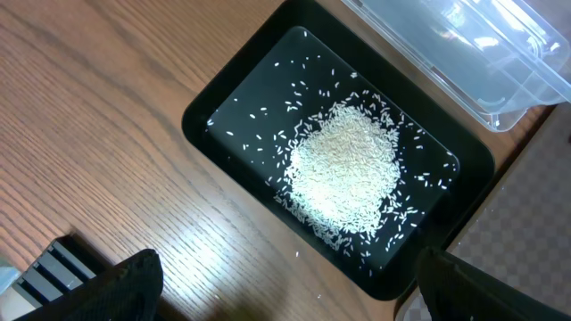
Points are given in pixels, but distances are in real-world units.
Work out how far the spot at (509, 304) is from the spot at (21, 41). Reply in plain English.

The Euclidean distance from the spot at (509, 304) to the spot at (21, 41) measures 44.8 cm.

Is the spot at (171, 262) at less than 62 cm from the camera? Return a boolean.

true

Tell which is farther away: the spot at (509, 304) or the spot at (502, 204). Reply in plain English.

Of the spot at (509, 304) and the spot at (502, 204), the one farther from the camera is the spot at (502, 204).

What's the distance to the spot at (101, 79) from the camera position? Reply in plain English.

The depth of the spot at (101, 79) is 31.1 cm.

